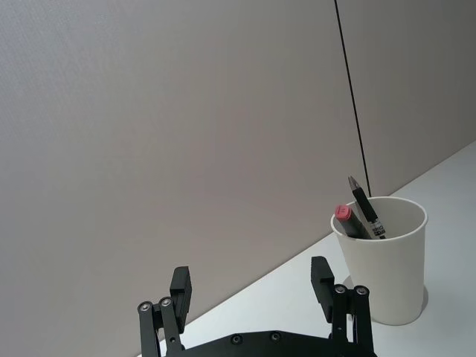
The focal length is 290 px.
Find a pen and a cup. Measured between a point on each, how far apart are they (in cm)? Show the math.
Pen: at (352, 226), depth ≈ 27.0 cm
Cup: at (387, 265), depth ≈ 27.3 cm
Difference in the image plane ≈ 5.1 cm
Depth difference = 27.3 - 27.0 = 0.3 cm
Total distance = sqrt(difference in the image plane^2 + depth difference^2) = sqrt(5.1^2 + 0.3^2) = 5.1 cm
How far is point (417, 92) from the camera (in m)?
0.568
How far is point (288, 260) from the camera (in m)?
0.468
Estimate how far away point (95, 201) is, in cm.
32.2
